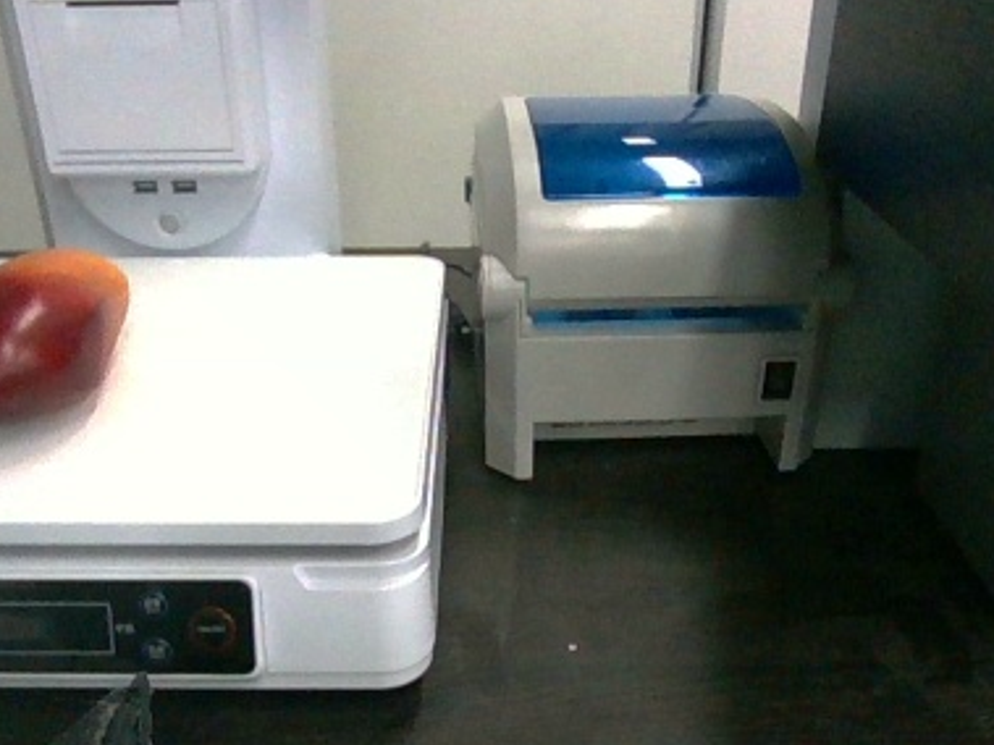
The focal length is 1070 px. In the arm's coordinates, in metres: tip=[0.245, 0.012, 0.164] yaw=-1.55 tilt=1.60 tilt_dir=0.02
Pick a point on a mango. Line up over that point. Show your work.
Mango: pixel (27, 334)
Spot straight below the gripper: below the picture
Gap right in the picture: about -0.179 m
Gap up in the picture: about 0.295 m
Picture right, in the arm's axes = (cos(yaw), sin(yaw)) = (cos(-1.55), sin(-1.55)) = (0.021, -1.000)
Picture up, in the arm's axes = (-sin(yaw), cos(yaw)) = (1.000, 0.021)
Move = gap right * picture right + gap up * picture up = -0.179 * (0.021, -1.000) + 0.295 * (1.000, 0.021) = (0.291, 0.185) m
Goal = tip + move = (0.245, 0.012) + (0.291, 0.185) = (0.536, 0.197) m
Length of the move = sqrt(0.291^2 + 0.185^2) = 0.345 m
Already lined up (within 0.02 m)? 0.345 >= 0.02, so no
